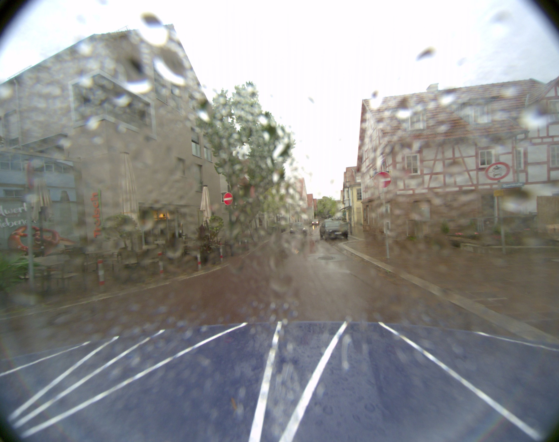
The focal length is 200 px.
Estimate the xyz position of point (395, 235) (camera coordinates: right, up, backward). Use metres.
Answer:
(6.88, -0.76, -11.71)

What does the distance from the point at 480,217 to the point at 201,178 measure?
19.4 meters

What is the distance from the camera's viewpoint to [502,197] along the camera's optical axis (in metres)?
11.0

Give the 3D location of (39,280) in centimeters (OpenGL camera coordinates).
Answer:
(-634, -151, -516)

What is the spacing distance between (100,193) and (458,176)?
64.5ft

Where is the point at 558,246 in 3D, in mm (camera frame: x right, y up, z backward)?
(8649, -734, -6121)

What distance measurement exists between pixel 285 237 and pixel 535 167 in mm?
17328

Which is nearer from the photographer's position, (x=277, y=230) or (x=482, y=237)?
(x=482, y=237)

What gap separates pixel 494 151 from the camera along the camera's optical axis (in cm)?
1104

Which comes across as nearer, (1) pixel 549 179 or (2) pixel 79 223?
(2) pixel 79 223

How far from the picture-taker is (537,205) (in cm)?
953

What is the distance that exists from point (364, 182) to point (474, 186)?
26.9ft

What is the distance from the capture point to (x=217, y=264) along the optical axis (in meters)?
8.12

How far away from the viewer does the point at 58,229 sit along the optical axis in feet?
32.7

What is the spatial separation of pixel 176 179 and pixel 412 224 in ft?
52.0

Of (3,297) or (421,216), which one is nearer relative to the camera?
(3,297)

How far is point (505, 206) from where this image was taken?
11.0m

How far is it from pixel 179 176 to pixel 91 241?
21.4 feet

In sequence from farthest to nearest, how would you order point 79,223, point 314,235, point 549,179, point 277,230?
point 277,230, point 314,235, point 549,179, point 79,223

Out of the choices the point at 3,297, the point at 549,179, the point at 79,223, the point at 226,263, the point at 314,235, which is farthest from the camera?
the point at 314,235

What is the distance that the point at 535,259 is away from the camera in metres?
6.08

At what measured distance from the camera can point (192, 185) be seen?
15662 millimetres

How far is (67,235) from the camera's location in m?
10.3
